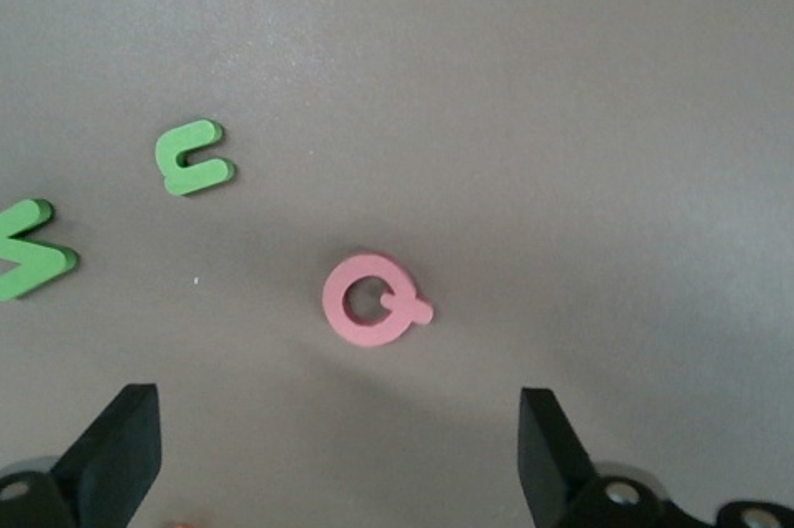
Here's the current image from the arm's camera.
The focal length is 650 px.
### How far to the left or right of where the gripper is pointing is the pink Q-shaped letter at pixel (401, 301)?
Right: 1.8cm.

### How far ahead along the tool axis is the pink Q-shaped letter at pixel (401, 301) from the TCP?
6.3cm.

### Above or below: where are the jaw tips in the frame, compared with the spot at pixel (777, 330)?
Below.

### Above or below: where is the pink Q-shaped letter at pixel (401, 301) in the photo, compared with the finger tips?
Above.

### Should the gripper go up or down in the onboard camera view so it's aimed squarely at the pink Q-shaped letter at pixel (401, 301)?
Up.

